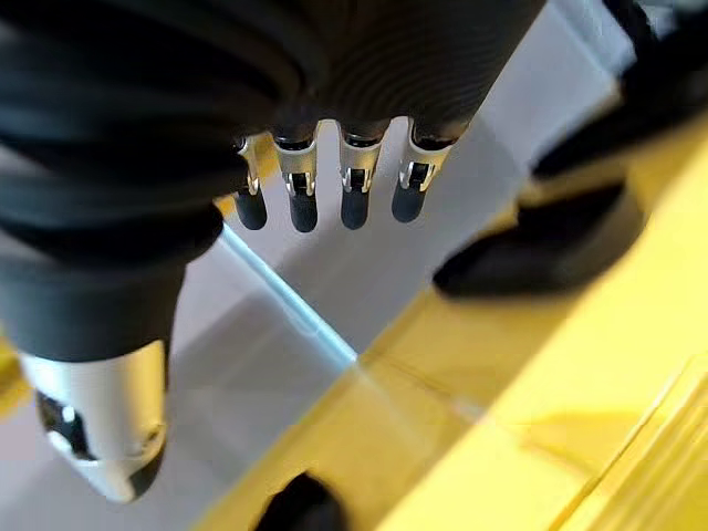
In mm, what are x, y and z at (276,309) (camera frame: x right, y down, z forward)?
(-145, 63, 822)

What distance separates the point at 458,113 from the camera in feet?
0.298

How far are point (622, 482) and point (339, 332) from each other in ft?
2.159

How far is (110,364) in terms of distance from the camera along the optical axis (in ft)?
0.223

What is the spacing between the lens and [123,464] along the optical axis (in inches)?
3.54

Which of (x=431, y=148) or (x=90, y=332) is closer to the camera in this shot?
(x=90, y=332)

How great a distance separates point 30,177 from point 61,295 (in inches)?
0.74

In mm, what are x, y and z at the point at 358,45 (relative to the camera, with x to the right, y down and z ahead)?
(4, -45, 67)

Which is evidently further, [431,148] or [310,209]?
[310,209]

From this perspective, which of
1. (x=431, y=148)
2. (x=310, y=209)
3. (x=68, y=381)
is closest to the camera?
(x=68, y=381)

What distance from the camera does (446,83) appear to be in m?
0.080

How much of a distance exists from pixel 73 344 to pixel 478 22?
0.316ft

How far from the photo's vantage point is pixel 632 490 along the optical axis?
0.668 feet

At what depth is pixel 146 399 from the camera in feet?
0.271

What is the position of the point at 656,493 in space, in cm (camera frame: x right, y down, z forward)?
(18.1, 12.0, 19.4)

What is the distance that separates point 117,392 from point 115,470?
0.111 feet

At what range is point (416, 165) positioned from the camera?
144 millimetres

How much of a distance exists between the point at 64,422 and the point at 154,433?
2.0 cm

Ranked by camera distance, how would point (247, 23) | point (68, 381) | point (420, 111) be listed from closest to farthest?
point (247, 23), point (68, 381), point (420, 111)

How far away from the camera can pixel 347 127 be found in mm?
135

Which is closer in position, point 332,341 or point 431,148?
point 431,148

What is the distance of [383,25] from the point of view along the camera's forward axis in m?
0.064
